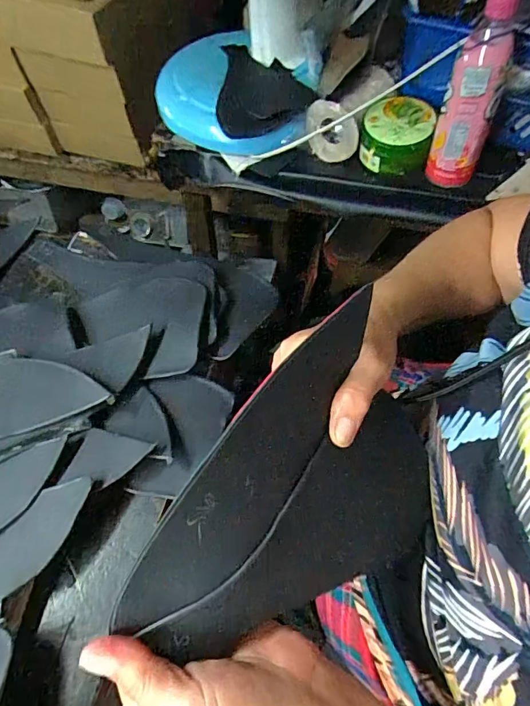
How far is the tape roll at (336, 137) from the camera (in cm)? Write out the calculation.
Edge pixels: (331, 101), (331, 163)
Actual size ≈ 9.1 cm
Size in the image = 163 − 101 = 62 px
Focal length ≈ 440 px
Distance = focal length × actual size ÷ size in the image = 440 × 9.1 ÷ 62 = 64.6 cm
